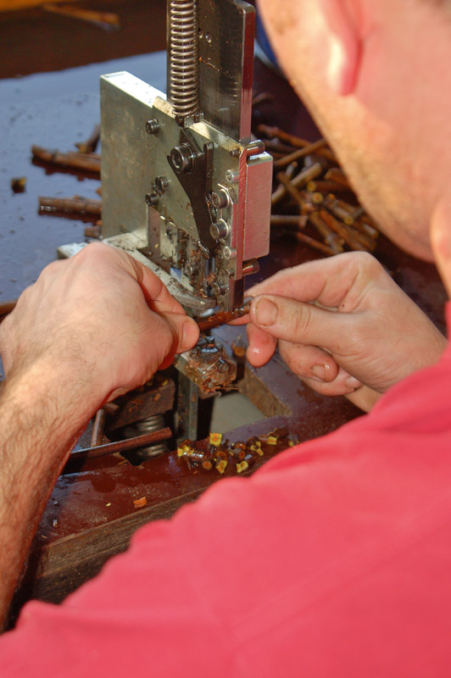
For this image, determine the depth of the coil spring located at (x=148, y=429).
A: 186.4 cm B: 85.2 cm C: 126.0 cm D: 275.6 cm
Answer: B: 85.2 cm
